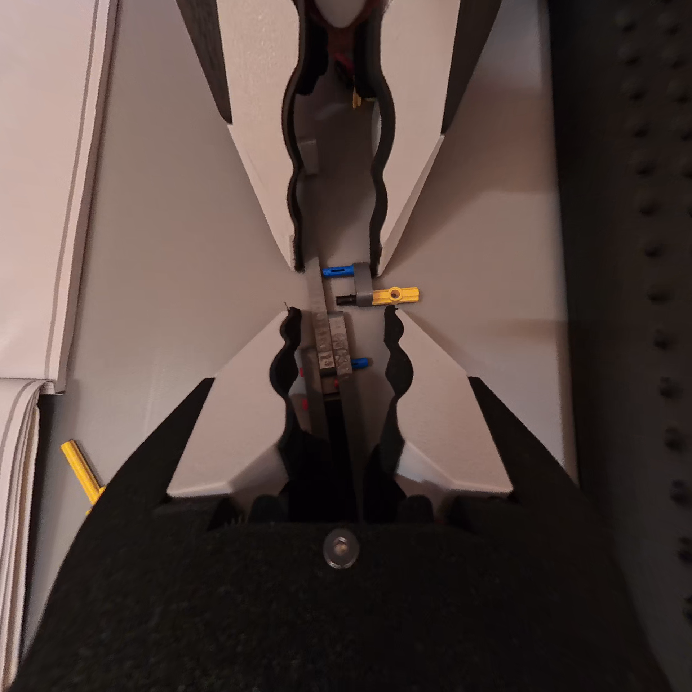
**Question:** i need the depth for the spot at (493, 231)
Tell me briefly.
**Answer:** 16.0 centimeters from the camera.

**Question:** distance from the spot at (269, 112) to the spot at (10, 589)? Answer in a sentence.
**Answer:** That's roughly 22.3 centimeters.

**Question:** Straight-line distance, the spot at (247, 38) to the spot at (131, 179)? Tell me briefly.
**Answer:** Roughly 11.6 centimeters.

**Question:** Estimate how far the spot at (59, 85) lies from the spot at (583, 152) in the physical scene. Tell me briefly.
**Answer:** 29.7 centimeters

**Question:** Okay, how far behind the spot at (10, 589) does the spot at (59, 85) sit? Tell me briefly.
**Answer:** Close to 4.4 centimeters.

**Question:** Which object, the spot at (131, 179) or the spot at (247, 38), has more distance to the camera? Answer in a sentence.
**Answer:** I think the spot at (131, 179).

**Question:** Work out which of the spot at (583, 152) and the spot at (269, 112) is closer to the camera. Answer in a sentence.
**Answer:** The nearer one is the spot at (269, 112).

